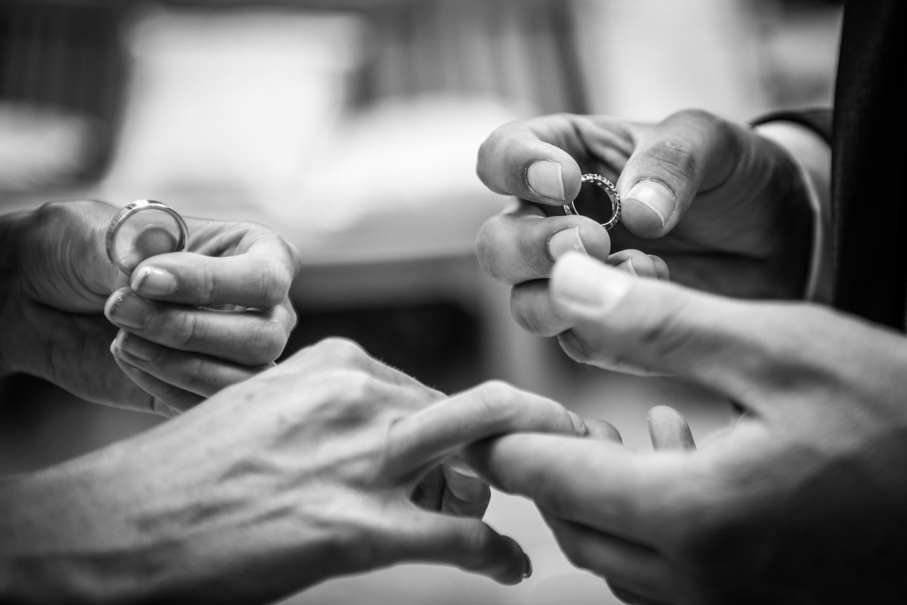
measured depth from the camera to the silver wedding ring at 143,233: 27.5 cm
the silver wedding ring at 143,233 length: 2.2 cm
